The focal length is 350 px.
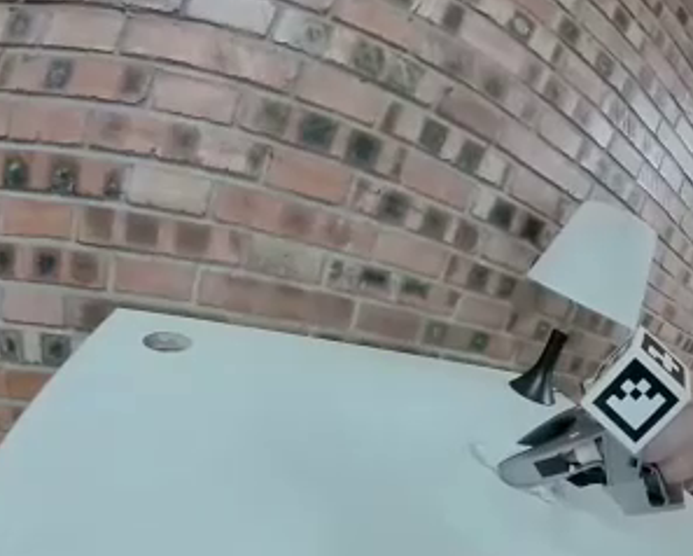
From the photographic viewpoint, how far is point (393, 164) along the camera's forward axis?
0.55m

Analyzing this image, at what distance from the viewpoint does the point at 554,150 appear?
586 millimetres

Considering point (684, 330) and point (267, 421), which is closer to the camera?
point (267, 421)

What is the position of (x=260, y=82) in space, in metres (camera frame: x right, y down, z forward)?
(-0.123, -0.261, 0.493)

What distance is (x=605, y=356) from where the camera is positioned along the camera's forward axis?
2.442 ft

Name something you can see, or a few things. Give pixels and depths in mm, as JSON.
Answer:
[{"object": "table", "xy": [176, 456], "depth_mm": 255}, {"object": "desk lamp", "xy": [593, 272], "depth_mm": 458}]

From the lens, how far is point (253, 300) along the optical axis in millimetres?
557

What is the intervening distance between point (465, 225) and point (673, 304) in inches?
30.20

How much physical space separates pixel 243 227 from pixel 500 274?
44.0 cm

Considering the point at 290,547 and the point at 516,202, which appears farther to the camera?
the point at 516,202

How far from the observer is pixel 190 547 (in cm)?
17.8

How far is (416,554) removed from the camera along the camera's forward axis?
19.4 centimetres

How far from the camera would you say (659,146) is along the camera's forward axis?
24.31 inches

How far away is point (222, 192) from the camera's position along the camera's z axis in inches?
20.37

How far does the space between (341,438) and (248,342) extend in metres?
0.22

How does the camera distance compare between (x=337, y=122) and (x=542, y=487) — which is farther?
(x=337, y=122)

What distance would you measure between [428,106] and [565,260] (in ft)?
1.05

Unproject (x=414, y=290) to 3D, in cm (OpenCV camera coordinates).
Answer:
(11.3, 1.9, 60.3)
